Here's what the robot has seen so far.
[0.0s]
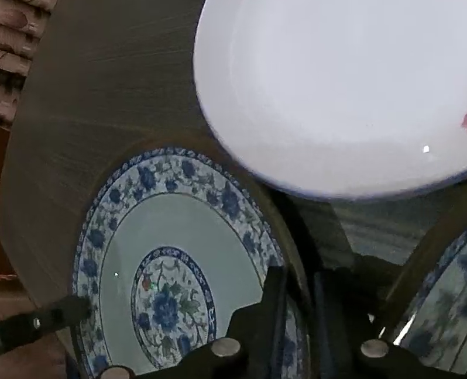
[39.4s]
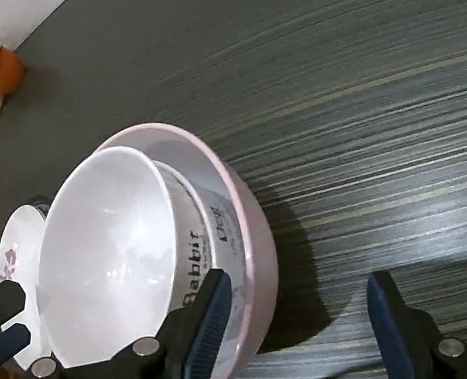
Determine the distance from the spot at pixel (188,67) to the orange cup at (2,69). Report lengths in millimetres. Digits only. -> 385
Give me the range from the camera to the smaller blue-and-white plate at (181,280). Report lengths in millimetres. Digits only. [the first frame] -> 192
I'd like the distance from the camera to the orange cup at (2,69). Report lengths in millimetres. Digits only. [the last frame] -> 465
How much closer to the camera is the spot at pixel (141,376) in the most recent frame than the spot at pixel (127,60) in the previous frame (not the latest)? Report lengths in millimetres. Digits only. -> 211
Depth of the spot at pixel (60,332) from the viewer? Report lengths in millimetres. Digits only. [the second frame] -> 170
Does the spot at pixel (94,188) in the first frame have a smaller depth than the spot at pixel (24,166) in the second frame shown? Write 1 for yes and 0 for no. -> 1
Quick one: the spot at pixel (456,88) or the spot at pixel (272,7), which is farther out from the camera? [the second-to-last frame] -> spot at pixel (272,7)
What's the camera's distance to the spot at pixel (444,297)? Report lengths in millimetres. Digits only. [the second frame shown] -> 160
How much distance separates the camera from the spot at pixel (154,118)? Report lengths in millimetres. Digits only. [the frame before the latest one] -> 241
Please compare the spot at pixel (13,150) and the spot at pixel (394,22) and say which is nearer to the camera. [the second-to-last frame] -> spot at pixel (394,22)
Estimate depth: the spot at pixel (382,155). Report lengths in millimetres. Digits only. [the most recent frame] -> 192
